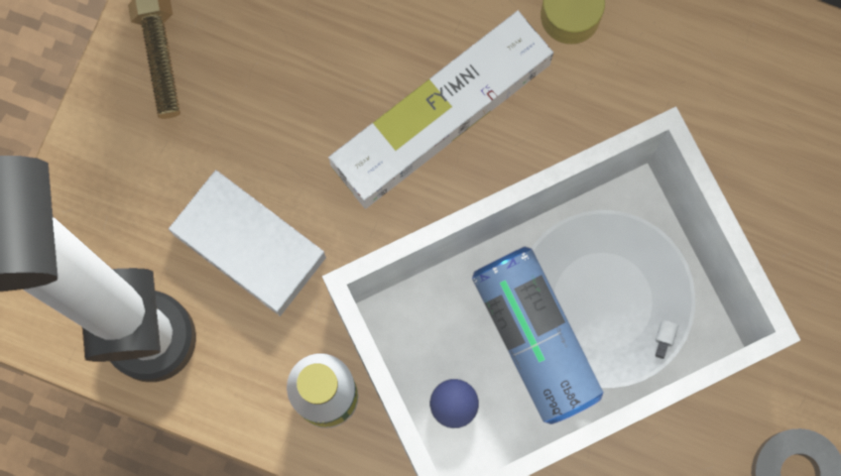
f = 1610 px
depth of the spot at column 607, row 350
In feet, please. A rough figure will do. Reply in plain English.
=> 4 feet from the camera.
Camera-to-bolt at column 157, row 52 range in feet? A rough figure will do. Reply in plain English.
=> It's 4 feet away.
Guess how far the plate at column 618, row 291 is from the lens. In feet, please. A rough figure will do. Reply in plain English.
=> Roughly 4 feet.
